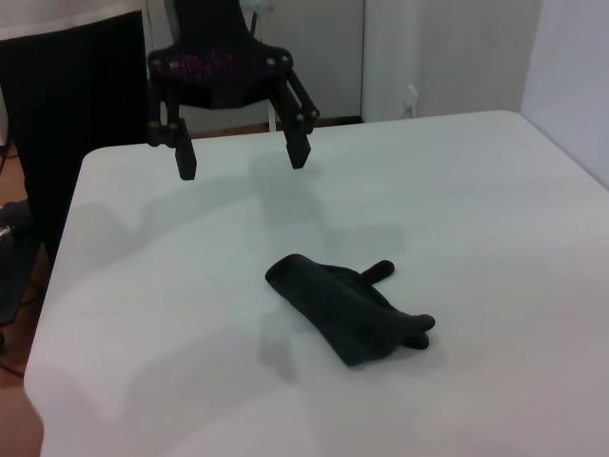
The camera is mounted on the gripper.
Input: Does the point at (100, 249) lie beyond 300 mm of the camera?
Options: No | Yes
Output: Yes
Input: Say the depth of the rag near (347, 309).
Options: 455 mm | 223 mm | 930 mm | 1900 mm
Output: 455 mm
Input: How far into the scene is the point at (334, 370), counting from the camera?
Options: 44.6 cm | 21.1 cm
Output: 44.6 cm
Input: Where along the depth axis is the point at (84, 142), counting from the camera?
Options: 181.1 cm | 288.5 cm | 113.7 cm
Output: 113.7 cm
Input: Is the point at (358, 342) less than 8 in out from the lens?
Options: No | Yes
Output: No
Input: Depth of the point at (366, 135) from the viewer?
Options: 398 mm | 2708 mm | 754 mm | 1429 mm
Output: 754 mm
